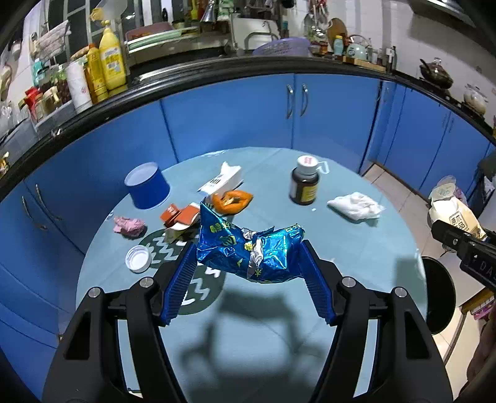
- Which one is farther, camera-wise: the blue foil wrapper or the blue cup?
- Between the blue foil wrapper and the blue cup, the object deeper in the scene is the blue cup.
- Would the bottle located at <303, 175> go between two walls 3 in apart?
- Yes.
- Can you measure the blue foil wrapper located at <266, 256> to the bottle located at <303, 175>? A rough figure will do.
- Straight-line distance, the blue foil wrapper located at <266, 256> to the bottle located at <303, 175>: 7 in.
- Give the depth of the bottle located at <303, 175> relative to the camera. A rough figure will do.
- From the viewpoint of this photo, the bottle located at <303, 175> is 10 in away.
